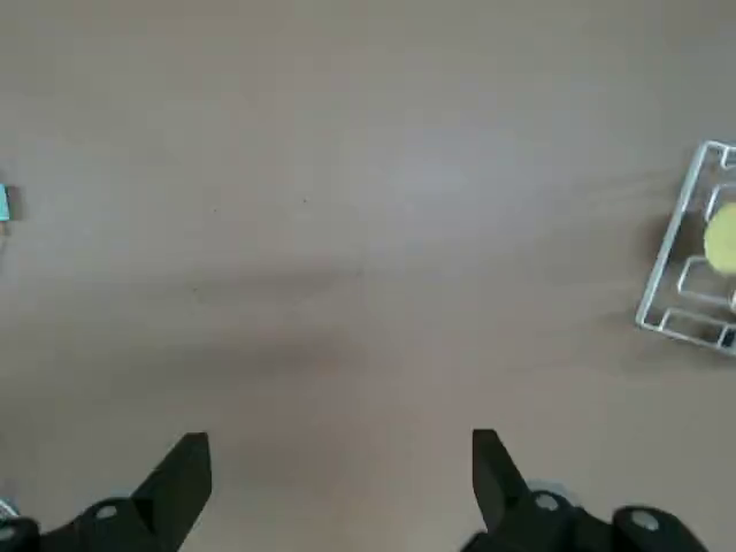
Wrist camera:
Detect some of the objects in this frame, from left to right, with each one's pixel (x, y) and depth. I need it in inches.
1. light blue object: [5, 211], 20.3 in
2. white wire rack: [684, 299], 21.3 in

